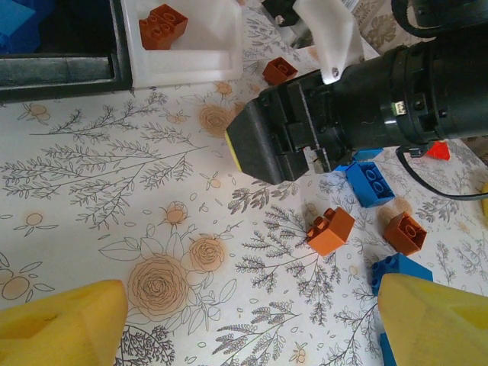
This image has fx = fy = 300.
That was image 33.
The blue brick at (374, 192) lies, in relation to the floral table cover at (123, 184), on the right side of it in the image.
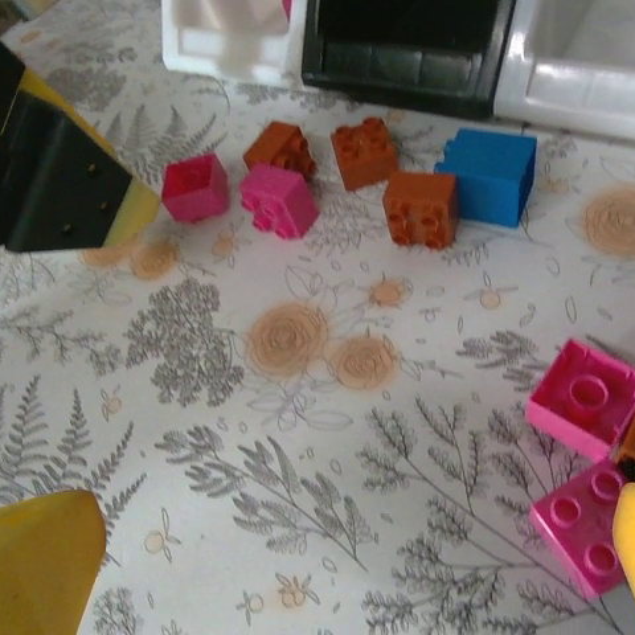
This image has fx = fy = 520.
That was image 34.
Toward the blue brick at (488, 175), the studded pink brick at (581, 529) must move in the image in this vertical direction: up.
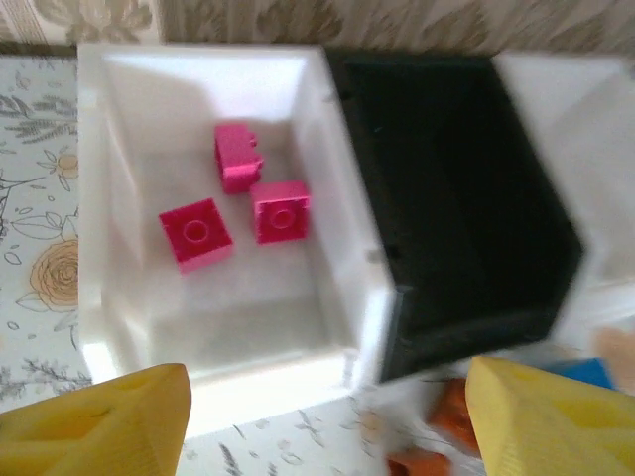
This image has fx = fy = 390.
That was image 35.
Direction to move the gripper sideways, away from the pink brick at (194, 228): right.
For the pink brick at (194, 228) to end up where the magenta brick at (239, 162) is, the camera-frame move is 2.2 cm right, 3.9 cm up and 1.2 cm forward.
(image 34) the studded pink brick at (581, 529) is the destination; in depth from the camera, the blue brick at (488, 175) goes closer
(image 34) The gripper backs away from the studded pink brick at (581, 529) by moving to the left.
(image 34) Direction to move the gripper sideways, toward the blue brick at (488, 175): right.
